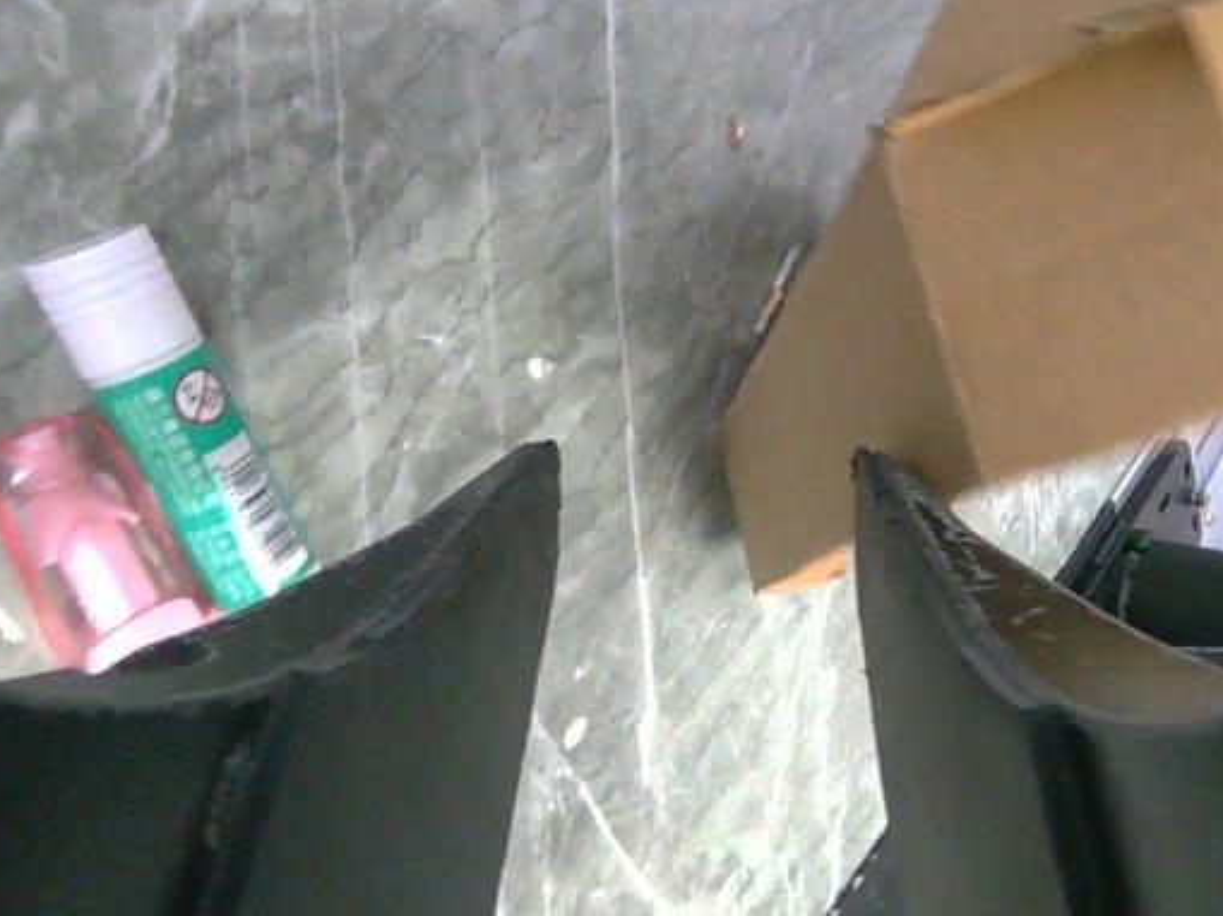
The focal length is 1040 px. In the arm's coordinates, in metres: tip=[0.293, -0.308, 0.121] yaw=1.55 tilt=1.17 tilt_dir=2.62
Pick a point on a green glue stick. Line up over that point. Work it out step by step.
Green glue stick: pixel (102, 284)
Going straight down, the gripper lands at: (350, 441)
Error right in the picture: about -0.054 m
Error up in the picture: about 0.027 m
Picture right, in the arm's axes = (cos(yaw), sin(yaw)) = (cos(1.55), sin(1.55)) = (0.021, 1.000)
Picture up, in the arm's axes = (-sin(yaw), cos(yaw)) = (-1.000, 0.021)
Move = error right * picture right + error up * picture up = -0.054 * (0.021, 1.000) + 0.027 * (-1.000, 0.021) = (-0.028, -0.053) m
New position = tip + move = (0.293, -0.308) + (-0.028, -0.053) = (0.265, -0.361) m
Length of the move = sqrt((-0.028)^2 + (-0.053)^2) = 0.060 m
Lined up before moving (within 0.02 m)? 0.060 >= 0.02, so no
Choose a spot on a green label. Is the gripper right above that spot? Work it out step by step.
Green label: pixel (174, 412)
Going straight down, the gripper lands at: (350, 441)
Error right in the picture: about -0.042 m
Error up in the picture: about 0.007 m
Picture right, in the arm's axes = (cos(yaw), sin(yaw)) = (cos(1.55), sin(1.55)) = (0.021, 1.000)
Picture up, in the arm's axes = (-sin(yaw), cos(yaw)) = (-1.000, 0.021)
Move = error right * picture right + error up * picture up = -0.042 * (0.021, 1.000) + 0.007 * (-1.000, 0.021) = (-0.008, -0.042) m
New position = tip + move = (0.293, -0.308) + (-0.008, -0.042) = (0.285, -0.350) m
Length of the move = sqrt((-0.008)^2 + (-0.042)^2) = 0.043 m
Lined up (within 0.02 m)? 0.043 >= 0.02, so no
